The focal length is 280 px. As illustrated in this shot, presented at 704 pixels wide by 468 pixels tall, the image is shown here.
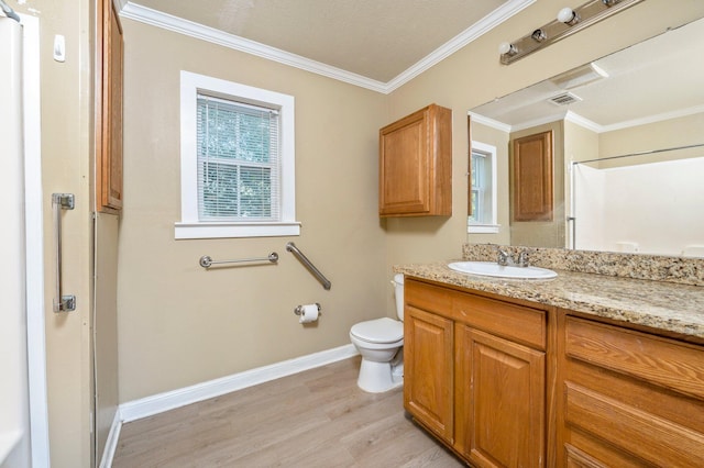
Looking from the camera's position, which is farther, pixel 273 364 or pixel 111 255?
pixel 273 364

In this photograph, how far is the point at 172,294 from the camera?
1.81 metres

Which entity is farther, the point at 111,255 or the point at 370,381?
the point at 370,381

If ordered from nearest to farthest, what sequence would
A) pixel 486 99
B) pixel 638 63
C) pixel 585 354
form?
pixel 585 354
pixel 638 63
pixel 486 99

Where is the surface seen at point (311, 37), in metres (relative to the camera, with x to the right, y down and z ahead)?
(-0.28, -1.37, 1.97)

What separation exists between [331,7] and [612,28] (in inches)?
56.4

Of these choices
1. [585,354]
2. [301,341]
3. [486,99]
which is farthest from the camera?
[301,341]

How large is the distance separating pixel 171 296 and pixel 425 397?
164cm

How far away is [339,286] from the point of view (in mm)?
2434

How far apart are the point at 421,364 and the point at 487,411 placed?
383mm

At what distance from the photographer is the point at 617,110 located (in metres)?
1.30

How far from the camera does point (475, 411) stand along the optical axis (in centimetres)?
122

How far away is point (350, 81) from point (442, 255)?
5.51 feet

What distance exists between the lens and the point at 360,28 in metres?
1.86

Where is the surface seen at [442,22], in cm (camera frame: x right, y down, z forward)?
(58, -136, 181)

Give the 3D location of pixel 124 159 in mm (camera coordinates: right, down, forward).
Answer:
(-1340, -438, 1666)

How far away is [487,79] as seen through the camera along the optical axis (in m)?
1.83

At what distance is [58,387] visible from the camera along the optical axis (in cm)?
102

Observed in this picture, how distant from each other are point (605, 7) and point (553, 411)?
175cm

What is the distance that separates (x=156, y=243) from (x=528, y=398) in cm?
208

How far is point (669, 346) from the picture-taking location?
2.36 feet

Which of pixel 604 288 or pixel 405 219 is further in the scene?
pixel 405 219

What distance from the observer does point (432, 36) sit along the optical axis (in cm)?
196
